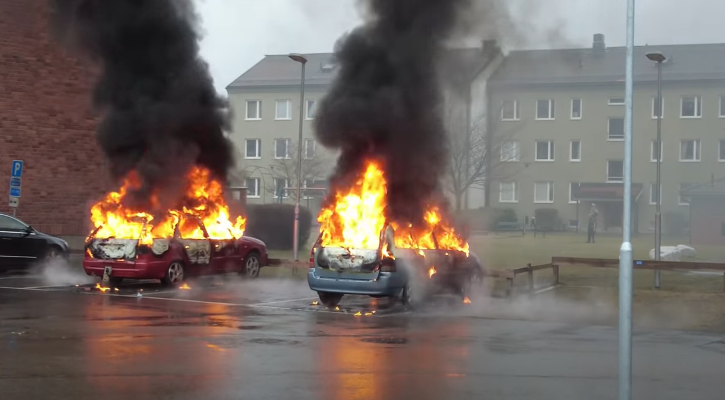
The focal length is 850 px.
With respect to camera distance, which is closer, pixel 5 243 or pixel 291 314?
pixel 291 314

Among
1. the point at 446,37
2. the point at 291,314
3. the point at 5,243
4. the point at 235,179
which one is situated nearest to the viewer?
the point at 291,314

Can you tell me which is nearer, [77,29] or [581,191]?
[581,191]

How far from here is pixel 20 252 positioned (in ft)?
64.8

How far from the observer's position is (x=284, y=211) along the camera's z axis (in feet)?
97.0

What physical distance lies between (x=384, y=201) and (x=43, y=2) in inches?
532

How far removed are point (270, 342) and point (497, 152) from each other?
7.79m

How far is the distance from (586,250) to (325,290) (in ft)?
25.1

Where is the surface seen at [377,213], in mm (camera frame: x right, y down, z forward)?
(261, 245, 15172)

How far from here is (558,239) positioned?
21.5m

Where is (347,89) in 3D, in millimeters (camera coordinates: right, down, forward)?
(-278, -2101, 16172)

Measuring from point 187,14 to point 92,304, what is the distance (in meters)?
9.59

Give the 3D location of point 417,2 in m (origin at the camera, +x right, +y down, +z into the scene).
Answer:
(1.02, -3.66, 15.86)

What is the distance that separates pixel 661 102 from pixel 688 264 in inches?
127

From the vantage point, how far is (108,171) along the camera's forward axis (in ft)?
68.0

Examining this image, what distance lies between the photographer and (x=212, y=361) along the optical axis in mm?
8734

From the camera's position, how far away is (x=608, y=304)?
50.4 ft

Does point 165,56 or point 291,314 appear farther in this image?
point 165,56

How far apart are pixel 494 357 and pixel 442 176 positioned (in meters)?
7.83

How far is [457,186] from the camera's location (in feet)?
59.2

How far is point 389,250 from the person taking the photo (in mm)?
13883

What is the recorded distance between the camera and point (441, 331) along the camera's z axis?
11602 mm

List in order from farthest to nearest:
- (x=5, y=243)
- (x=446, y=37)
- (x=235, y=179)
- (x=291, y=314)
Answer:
(x=235, y=179), (x=5, y=243), (x=446, y=37), (x=291, y=314)
